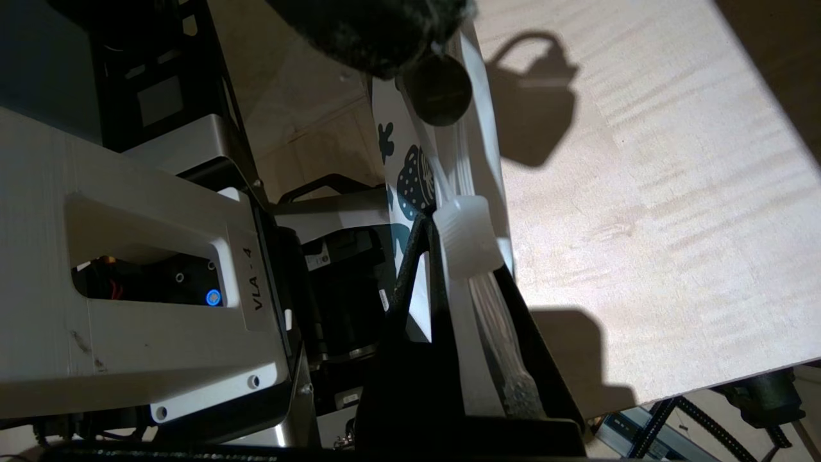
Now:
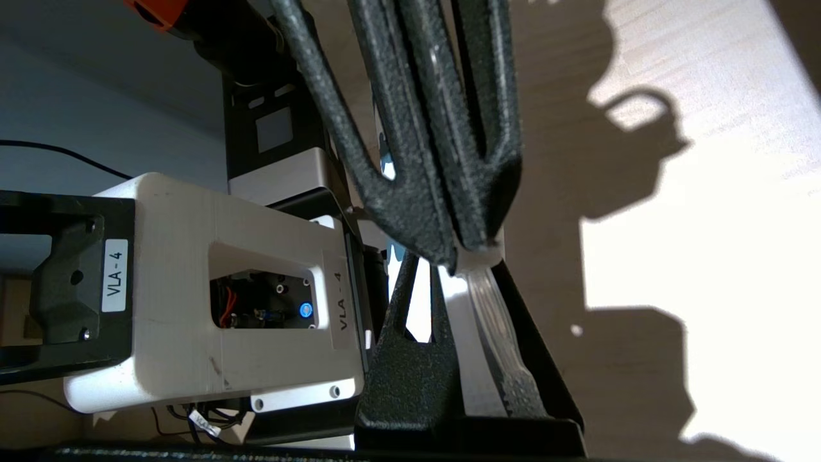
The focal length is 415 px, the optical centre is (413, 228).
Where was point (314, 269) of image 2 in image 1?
[217, 243]
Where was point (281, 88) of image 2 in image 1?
[165, 54]
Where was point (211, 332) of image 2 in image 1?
[72, 300]
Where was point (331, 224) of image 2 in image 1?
[236, 197]
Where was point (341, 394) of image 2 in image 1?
[261, 383]
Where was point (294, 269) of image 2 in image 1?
[192, 243]
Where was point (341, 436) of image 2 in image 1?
[260, 432]
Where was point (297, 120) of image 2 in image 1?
[187, 89]
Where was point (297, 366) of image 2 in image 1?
[200, 347]
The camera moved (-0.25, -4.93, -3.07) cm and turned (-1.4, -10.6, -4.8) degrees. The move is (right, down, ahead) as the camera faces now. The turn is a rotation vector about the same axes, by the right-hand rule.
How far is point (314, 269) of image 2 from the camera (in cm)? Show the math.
Same point in image 1: (217, 243)
Lens distortion: small
Without the rotation = (217, 243) rotated by (1.4, 10.6, 4.8) degrees = (304, 220)
Disparity in y = 220 - 269 = -49 px
Pixels from centre = 220 - 228 = -8 px
Depth = (focal length × move down - pixels from centre × move ahead) / disparity = (415 × (-4.93) - (-8) × (-3.07)) / (-49) = (-2045.95 - 24.56) / (-49) = -2070.51 / (-49) = 42.3 cm
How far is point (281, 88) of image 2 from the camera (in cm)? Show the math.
Same point in image 1: (165, 54)
Lens distortion: small
Without the rotation = (165, 54) rotated by (1.4, 10.6, 4.8) degrees = (272, 41)
Disparity in y = 41 - 88 = -47 px
Pixels from centre = 41 - 228 = -187 px
Depth = (focal length × move down - pixels from centre × move ahead) / disparity = (415 × (-4.93) - (-187) × (-3.07)) / (-47) = (-2045.95 - 574.09) / (-47) = -2620.04 / (-47) = 55.7 cm
